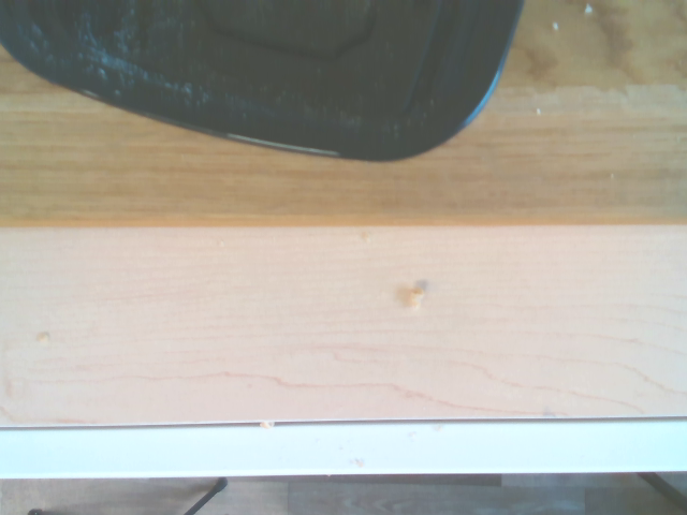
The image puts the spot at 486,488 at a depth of 68.3 cm.
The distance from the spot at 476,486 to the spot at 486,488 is 1.1 cm.
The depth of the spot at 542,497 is 68.1 cm.
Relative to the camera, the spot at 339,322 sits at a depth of 22.3 cm.
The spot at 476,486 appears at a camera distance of 68.4 cm.
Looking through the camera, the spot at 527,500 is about 68.1 cm away.
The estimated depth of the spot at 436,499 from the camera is 68.4 cm.
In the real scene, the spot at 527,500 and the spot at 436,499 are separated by 9.4 cm, point to point.
